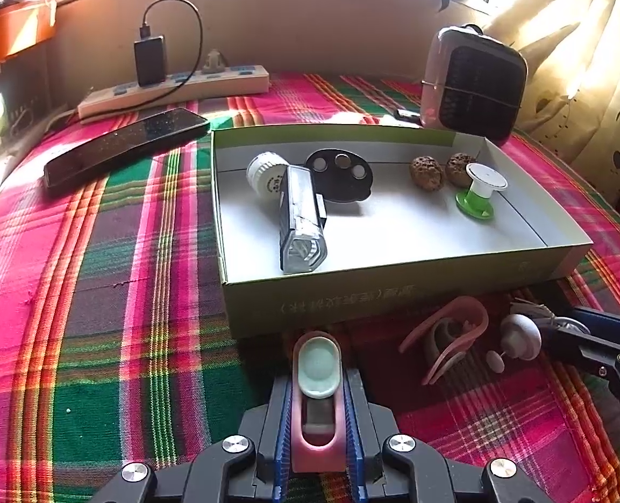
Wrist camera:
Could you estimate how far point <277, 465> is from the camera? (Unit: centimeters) 6.5 centimeters
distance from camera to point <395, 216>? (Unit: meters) 0.213 meters
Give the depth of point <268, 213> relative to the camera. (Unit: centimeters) 20.2 centimeters
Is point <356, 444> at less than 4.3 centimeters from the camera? No
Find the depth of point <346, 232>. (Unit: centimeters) 19.6 centimeters
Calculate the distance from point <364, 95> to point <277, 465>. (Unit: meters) 0.466 meters
